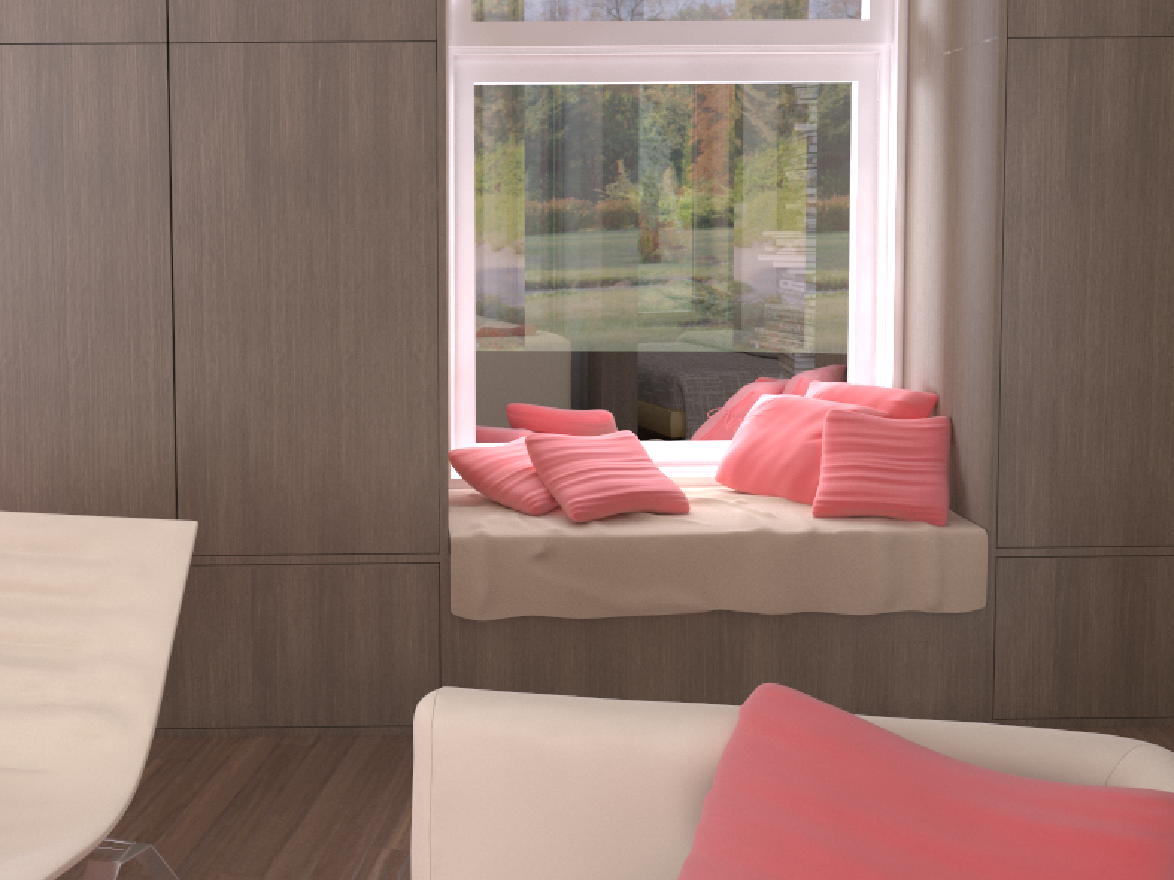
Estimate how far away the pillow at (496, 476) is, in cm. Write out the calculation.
Edges: (449, 452), (557, 506)
Physical span ≈ 35.3 cm
Span in the image = √((557 − 449)² + (506 − 452)²) = 121 px
Focal length ≈ 1320 px
Distance from the camera = focal length × physical span / span in the image = 1320 × 35.3 / 121 = 385.1 cm
